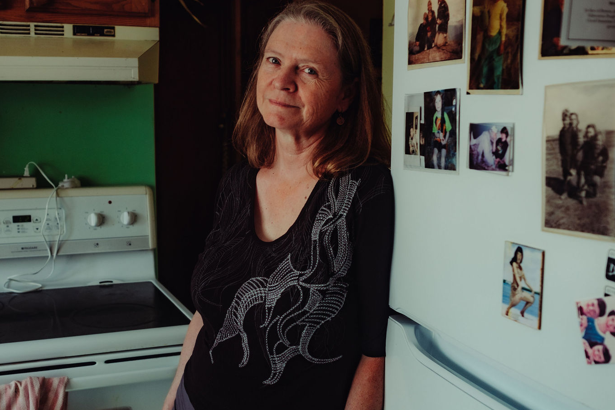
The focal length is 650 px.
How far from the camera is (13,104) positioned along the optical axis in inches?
81.2

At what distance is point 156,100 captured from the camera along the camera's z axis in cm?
425

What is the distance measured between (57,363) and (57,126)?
0.90m

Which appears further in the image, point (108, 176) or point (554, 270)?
point (108, 176)

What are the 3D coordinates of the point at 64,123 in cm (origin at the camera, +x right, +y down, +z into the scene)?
(-81, -27, 213)

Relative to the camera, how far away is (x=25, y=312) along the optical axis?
70.2 inches

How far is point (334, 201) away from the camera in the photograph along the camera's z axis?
3.59 ft

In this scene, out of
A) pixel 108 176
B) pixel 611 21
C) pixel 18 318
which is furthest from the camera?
pixel 108 176

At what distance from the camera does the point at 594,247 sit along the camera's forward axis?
582 mm

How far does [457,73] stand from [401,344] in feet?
1.24

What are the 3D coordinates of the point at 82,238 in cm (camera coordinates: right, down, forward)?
(-73, 11, 204)

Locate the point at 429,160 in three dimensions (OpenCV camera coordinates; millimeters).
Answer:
(154, -55, 831)

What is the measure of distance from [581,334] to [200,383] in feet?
2.67

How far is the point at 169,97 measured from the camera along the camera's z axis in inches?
170

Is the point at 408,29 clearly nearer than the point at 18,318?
Yes

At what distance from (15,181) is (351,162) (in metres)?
1.34

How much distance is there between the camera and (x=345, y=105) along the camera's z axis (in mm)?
1220

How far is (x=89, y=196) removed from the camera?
206 cm

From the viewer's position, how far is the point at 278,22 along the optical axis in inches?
49.0

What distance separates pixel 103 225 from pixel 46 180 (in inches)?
10.0

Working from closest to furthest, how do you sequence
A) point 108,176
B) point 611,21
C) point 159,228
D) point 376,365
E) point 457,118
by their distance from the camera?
point 611,21 < point 457,118 < point 376,365 < point 108,176 < point 159,228

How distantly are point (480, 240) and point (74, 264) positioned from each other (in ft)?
5.46
